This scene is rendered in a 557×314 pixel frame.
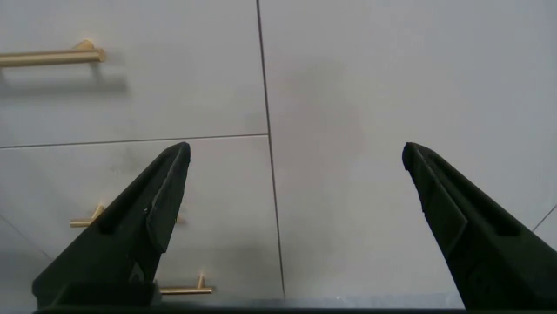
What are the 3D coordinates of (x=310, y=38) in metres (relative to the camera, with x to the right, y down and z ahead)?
(0.032, -0.110, 0.269)

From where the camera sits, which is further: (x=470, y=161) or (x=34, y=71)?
(x=470, y=161)

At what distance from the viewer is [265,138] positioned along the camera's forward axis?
1.153 ft

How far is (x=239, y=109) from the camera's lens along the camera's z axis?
320 millimetres

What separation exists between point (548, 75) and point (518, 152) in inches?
4.82

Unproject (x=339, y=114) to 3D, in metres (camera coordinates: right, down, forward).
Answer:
(0.074, -0.047, 0.332)

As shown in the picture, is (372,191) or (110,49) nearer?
(110,49)

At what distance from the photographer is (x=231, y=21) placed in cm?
25.4

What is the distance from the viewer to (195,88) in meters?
0.30

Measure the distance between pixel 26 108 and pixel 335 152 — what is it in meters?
0.36

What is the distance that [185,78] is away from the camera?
29.0 centimetres

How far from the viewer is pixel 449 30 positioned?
268mm

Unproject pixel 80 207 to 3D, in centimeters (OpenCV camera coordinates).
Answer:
(-29.6, 7.9, 42.8)

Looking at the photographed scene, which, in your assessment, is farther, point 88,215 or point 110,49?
point 88,215

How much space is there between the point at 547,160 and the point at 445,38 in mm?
291

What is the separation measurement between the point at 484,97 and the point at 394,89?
0.11 metres

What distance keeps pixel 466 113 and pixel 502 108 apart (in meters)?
0.04

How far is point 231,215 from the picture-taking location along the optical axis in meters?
0.46

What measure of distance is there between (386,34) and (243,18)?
13.5 centimetres

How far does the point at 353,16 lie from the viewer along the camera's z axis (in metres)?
0.26

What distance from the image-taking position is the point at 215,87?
0.30m
